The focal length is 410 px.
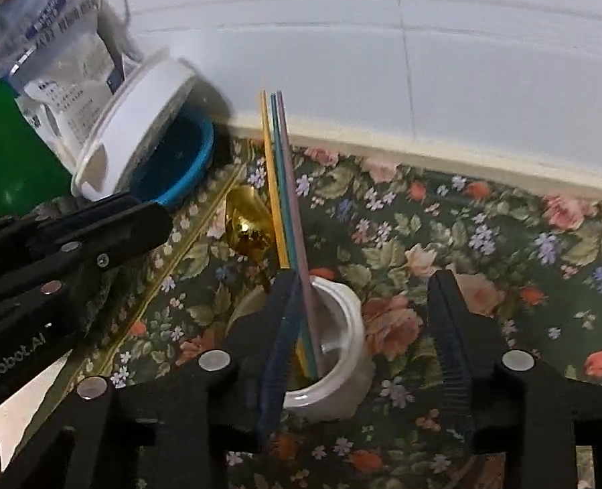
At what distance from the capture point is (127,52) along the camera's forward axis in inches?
19.60

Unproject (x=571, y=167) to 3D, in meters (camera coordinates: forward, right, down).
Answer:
(0.320, 0.250, -0.065)

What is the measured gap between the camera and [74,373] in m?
0.40

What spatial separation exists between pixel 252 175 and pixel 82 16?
0.941 feet

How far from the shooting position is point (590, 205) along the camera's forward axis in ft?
1.05

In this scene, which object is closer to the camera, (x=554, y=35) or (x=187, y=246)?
(x=554, y=35)

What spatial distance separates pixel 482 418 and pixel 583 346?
0.30m

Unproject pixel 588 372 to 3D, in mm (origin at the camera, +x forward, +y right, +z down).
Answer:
(265, 224, 115)

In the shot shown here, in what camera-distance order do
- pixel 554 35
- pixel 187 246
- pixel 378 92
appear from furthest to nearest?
pixel 187 246, pixel 378 92, pixel 554 35

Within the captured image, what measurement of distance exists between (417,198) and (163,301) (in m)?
0.29

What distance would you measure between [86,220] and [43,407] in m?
0.37

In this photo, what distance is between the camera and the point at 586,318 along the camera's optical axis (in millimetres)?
288

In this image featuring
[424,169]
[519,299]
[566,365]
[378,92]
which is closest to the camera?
[566,365]

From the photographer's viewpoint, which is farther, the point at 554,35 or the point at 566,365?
the point at 566,365

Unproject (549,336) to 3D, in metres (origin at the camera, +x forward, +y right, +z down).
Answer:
(0.294, 0.201, 0.084)

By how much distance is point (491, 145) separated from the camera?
1.151 feet

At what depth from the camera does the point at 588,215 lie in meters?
0.32

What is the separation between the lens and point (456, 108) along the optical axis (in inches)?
13.28

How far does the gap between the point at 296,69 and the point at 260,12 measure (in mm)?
71

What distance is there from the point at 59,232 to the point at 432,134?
34.2cm

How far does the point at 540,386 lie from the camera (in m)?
0.06

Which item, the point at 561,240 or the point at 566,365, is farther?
the point at 561,240

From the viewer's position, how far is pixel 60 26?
0.34 m
